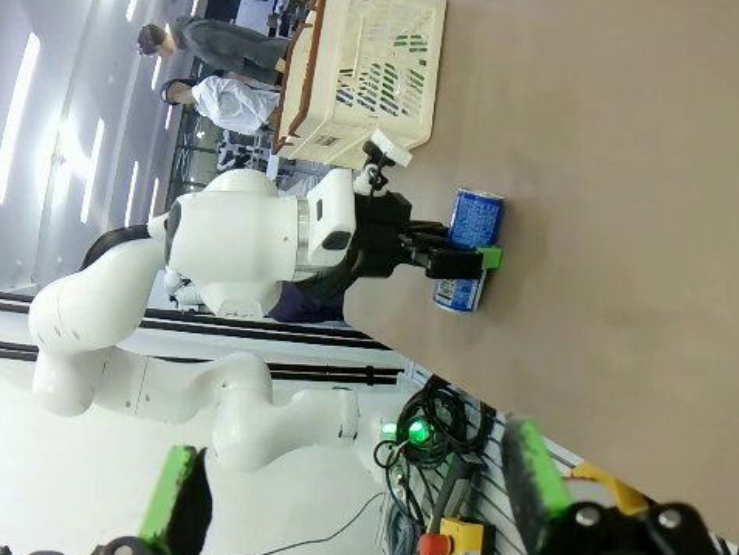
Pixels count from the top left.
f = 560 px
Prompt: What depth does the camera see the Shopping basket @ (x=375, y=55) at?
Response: 0.80 metres.

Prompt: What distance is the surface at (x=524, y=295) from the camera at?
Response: 0.55 metres.

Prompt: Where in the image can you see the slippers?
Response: I can't spot any slippers.

